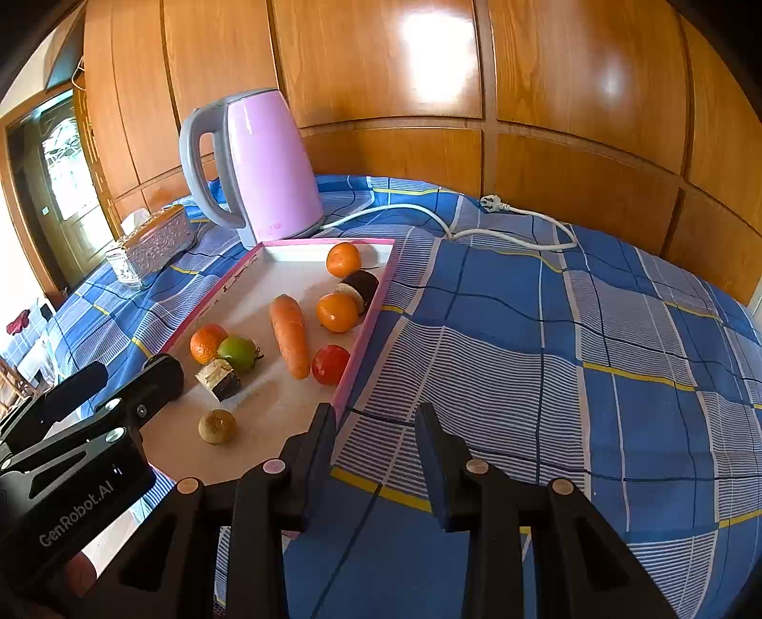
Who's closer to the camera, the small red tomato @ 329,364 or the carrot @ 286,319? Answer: The small red tomato.
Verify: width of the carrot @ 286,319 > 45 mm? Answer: nope
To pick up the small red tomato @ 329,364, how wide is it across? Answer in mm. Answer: I'd put it at 24 mm.
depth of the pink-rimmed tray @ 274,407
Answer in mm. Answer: About 206 mm from the camera.
